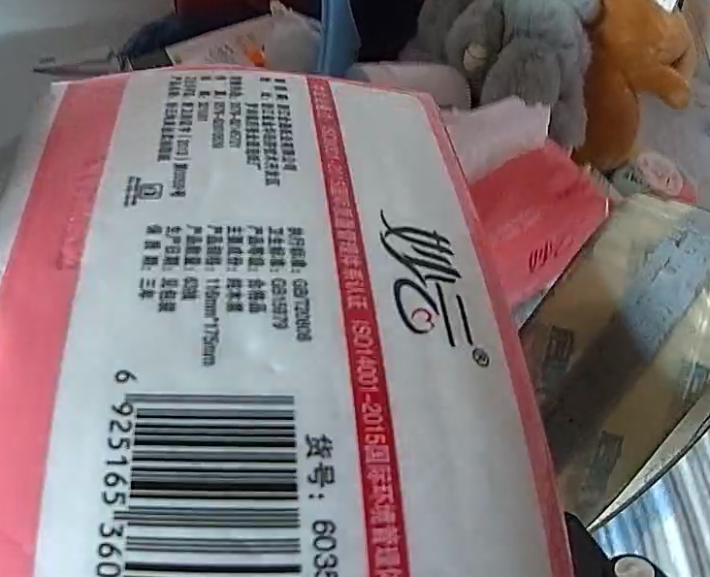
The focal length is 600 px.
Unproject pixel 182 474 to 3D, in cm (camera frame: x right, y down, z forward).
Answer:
(-2.0, 2.3, 6.8)

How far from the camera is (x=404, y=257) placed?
0.314 feet

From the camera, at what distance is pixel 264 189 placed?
9.8 cm

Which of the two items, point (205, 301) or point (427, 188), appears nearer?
point (205, 301)

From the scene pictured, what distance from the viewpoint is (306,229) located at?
95 millimetres

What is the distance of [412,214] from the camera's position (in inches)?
4.02

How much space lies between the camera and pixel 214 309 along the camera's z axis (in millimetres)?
82

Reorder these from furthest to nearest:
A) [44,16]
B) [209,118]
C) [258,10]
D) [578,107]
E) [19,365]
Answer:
[44,16]
[258,10]
[578,107]
[209,118]
[19,365]

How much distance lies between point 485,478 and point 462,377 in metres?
0.015

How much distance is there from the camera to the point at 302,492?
0.070m

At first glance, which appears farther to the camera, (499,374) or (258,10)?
(258,10)

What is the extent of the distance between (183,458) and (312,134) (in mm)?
65

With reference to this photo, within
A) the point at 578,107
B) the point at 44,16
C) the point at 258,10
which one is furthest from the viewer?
the point at 44,16

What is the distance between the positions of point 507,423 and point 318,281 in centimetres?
3.5

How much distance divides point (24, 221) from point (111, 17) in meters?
0.624

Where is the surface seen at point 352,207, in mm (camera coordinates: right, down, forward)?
(0, -14, 100)

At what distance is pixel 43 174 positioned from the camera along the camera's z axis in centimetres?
9.2

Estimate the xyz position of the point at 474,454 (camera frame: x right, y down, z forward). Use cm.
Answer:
(1.7, 2.2, 7.8)

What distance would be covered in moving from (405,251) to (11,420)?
6.4 centimetres

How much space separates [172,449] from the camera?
0.069 meters

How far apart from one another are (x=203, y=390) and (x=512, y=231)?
0.209m

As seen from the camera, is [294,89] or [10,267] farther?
[294,89]

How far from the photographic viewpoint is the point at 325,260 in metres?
0.092
